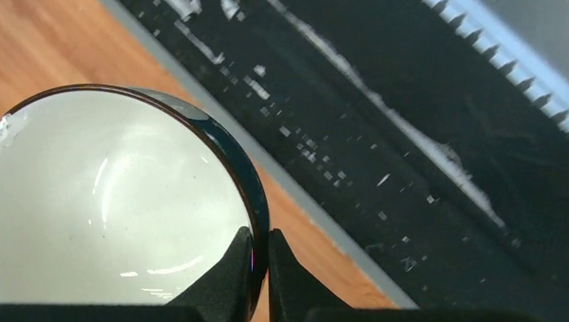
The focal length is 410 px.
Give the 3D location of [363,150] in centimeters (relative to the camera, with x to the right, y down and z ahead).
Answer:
(4.8, -0.6, 25.5)

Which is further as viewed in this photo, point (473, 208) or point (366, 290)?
point (366, 290)

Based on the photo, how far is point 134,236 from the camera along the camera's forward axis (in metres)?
0.174

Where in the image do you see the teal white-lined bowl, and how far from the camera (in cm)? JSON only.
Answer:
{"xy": [99, 196], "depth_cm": 17.1}

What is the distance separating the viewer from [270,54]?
0.262 metres

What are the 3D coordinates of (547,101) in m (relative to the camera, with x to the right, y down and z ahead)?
(0.123, -0.028, 0.200)

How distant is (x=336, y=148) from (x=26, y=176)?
0.174 meters

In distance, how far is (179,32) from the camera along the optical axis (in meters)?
0.291

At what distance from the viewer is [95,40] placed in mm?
331

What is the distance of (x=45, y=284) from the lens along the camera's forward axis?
6.36 inches

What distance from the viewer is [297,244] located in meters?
0.308

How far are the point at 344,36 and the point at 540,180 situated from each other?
0.416 ft

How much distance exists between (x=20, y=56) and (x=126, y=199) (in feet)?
1.018

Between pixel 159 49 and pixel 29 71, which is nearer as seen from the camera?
pixel 159 49

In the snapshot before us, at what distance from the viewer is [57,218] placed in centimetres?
16.6

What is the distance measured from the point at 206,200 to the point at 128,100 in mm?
49

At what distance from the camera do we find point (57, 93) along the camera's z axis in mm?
134

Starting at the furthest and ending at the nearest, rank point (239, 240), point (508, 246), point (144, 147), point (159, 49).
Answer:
point (159, 49) > point (508, 246) > point (144, 147) > point (239, 240)
